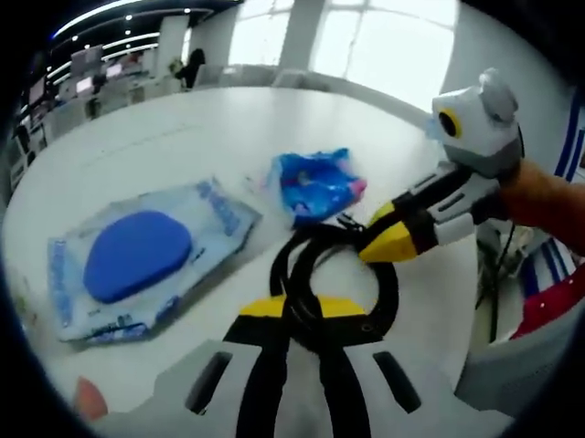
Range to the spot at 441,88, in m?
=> Looks like 1.291 meters.
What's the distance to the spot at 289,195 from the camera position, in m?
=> About 0.193 meters from the camera.
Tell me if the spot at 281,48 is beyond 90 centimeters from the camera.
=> yes
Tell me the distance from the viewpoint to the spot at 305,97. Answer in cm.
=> Roughly 88.2 centimeters.
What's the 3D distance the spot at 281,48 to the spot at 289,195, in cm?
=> Roughly 332.7 centimeters.
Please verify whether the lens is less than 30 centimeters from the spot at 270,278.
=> yes
